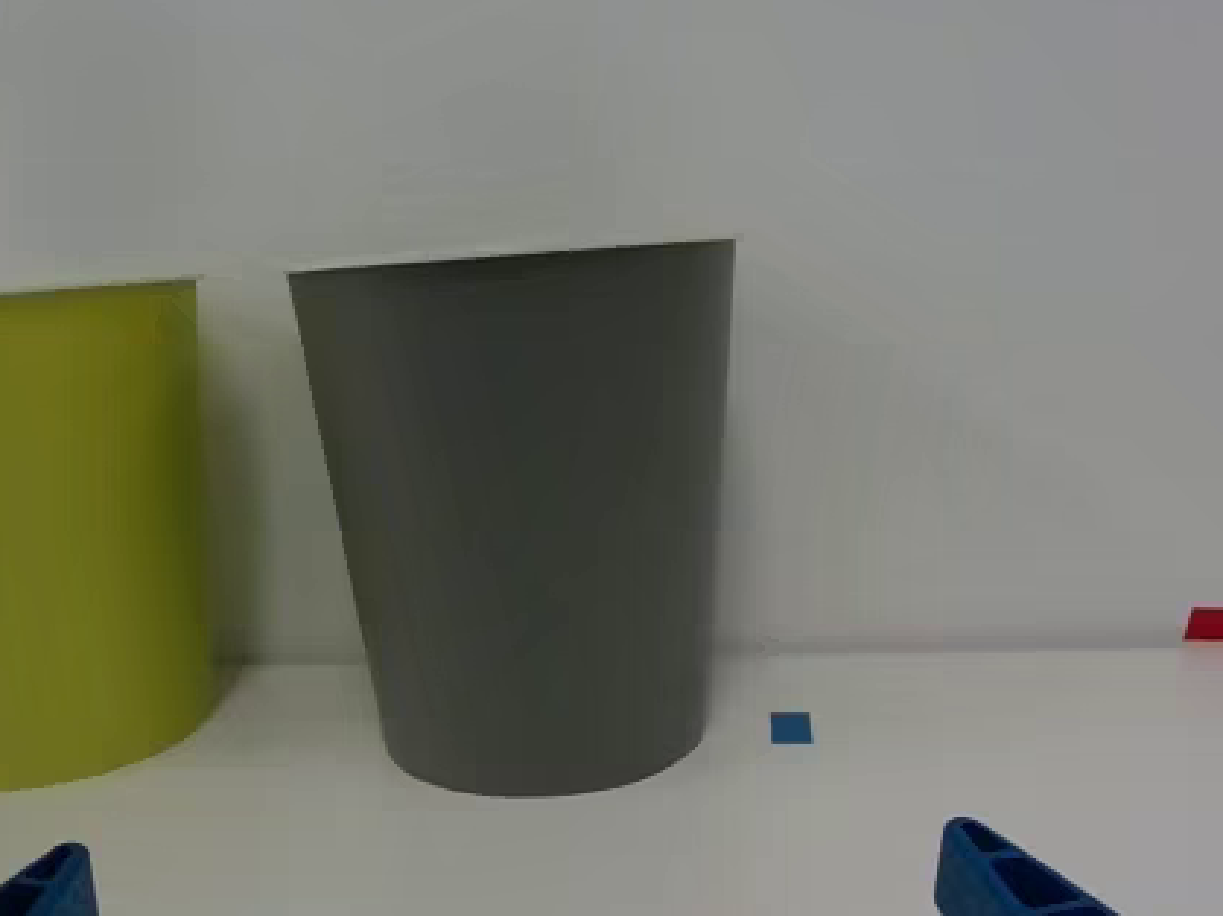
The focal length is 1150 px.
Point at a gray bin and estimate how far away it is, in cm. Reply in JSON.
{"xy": [529, 509], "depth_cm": 45.2}
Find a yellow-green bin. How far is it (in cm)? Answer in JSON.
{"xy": [13, 541], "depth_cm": 50.2}
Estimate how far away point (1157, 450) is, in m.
0.60
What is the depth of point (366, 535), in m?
0.49
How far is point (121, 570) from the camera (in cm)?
53.4
